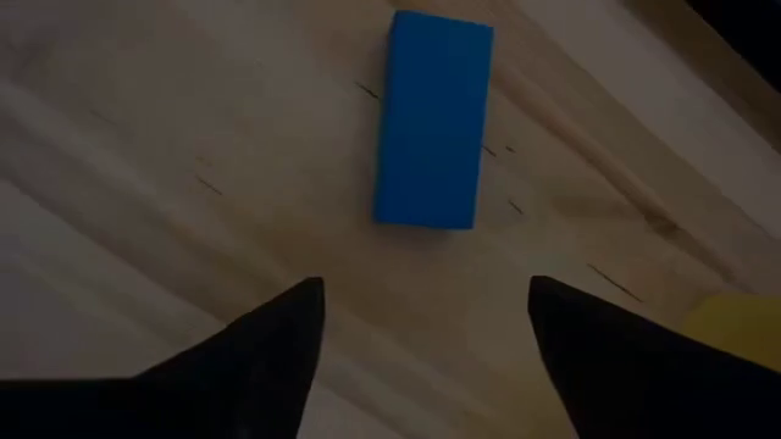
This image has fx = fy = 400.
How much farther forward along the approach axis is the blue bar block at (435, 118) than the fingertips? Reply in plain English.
I'd say 1.5 centimeters.
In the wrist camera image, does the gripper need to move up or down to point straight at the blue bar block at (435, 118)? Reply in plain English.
Needs to go up.
